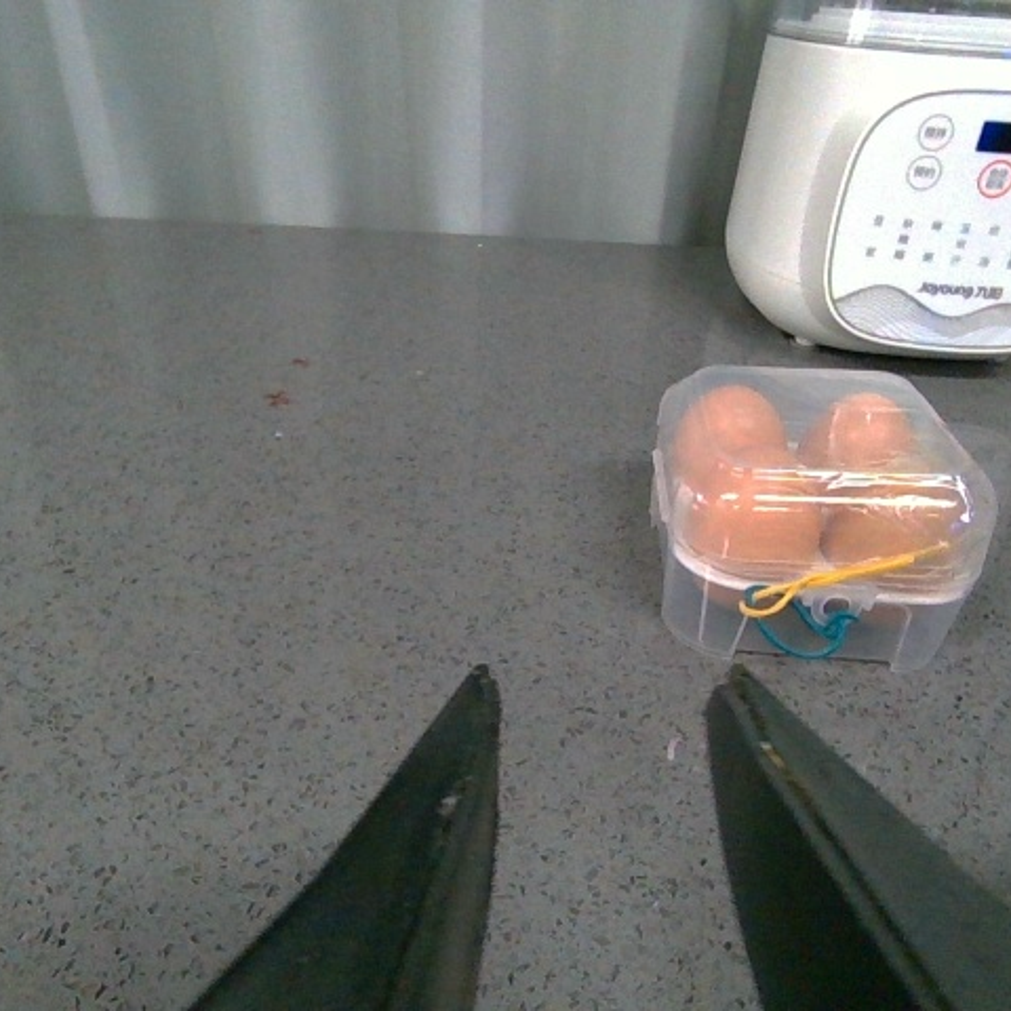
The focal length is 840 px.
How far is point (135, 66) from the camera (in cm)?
64.8
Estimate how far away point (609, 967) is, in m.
0.181
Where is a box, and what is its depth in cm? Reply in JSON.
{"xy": [822, 510], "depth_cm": 25.1}
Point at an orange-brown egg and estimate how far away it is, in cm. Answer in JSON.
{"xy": [757, 517], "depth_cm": 24.8}
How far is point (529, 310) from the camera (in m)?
0.562
